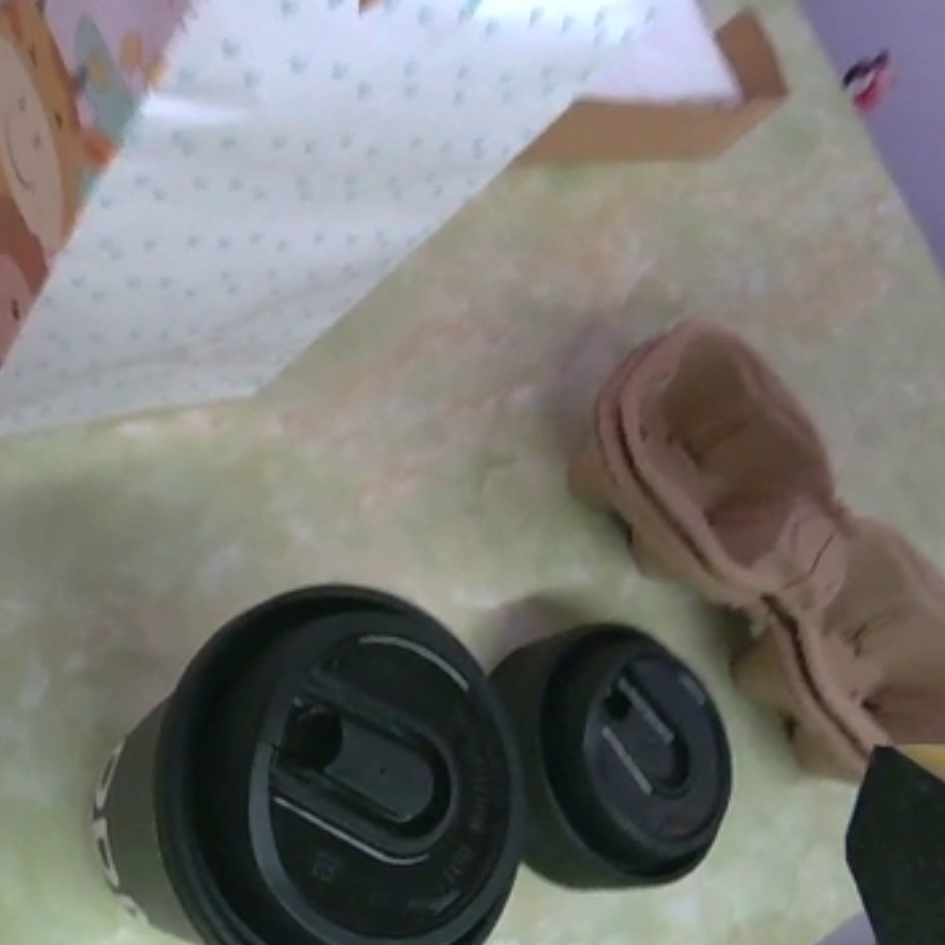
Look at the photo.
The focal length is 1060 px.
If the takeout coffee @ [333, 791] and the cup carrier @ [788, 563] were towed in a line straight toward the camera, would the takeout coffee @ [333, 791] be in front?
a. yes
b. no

a

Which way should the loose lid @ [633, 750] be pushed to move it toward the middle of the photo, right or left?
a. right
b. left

b

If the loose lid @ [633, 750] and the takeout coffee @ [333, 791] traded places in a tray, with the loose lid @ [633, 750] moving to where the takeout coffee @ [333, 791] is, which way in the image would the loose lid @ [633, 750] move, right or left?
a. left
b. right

a

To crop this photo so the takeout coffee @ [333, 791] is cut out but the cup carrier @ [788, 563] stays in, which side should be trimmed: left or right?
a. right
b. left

b

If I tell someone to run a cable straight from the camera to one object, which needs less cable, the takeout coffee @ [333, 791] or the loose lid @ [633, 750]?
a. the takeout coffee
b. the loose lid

a

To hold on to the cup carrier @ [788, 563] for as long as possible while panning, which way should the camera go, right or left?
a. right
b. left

a

